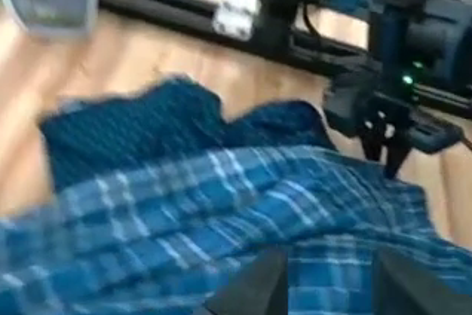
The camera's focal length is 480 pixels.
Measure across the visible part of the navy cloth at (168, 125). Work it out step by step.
Actual size ≈ 31.6 cm
Endpoints: (46, 144), (310, 104)
Size in pixels = √((310 - 46)² + (144 - 104)²) = 267 px
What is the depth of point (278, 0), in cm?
63.3
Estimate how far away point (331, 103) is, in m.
0.512
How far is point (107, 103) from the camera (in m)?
0.524
